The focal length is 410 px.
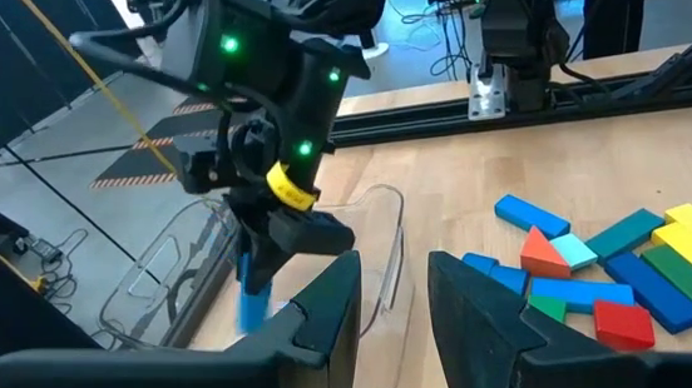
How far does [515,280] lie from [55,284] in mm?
2602

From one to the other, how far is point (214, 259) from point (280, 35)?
12.68 inches

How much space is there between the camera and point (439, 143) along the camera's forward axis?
1.915 ft

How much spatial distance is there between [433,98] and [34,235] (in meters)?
3.081

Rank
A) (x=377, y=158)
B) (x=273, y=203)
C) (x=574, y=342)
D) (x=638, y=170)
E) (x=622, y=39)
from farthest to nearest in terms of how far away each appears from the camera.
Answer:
(x=622, y=39) → (x=377, y=158) → (x=638, y=170) → (x=273, y=203) → (x=574, y=342)

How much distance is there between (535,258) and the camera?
1.130 ft

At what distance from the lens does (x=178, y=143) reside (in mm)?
288

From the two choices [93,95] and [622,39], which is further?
[93,95]

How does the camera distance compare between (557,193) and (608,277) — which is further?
(557,193)

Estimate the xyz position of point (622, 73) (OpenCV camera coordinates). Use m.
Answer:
(0.399, -0.175, 0.576)

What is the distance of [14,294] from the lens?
4.075 ft

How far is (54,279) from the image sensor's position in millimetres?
2272

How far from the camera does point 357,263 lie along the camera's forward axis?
95mm

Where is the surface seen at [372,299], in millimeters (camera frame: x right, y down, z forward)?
(27, 105, 400)

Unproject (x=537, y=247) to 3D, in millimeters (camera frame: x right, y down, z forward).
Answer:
(170, 47, 354)

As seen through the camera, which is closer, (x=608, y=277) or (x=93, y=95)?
(x=608, y=277)

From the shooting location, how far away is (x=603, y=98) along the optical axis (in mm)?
513

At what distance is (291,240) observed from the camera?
25.8cm

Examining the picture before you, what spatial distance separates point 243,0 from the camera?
25.0cm

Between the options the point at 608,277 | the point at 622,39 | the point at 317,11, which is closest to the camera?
the point at 317,11

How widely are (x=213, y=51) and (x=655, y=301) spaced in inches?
14.16

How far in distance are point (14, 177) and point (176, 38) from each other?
184.55 inches

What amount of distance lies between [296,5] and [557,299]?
0.976 ft
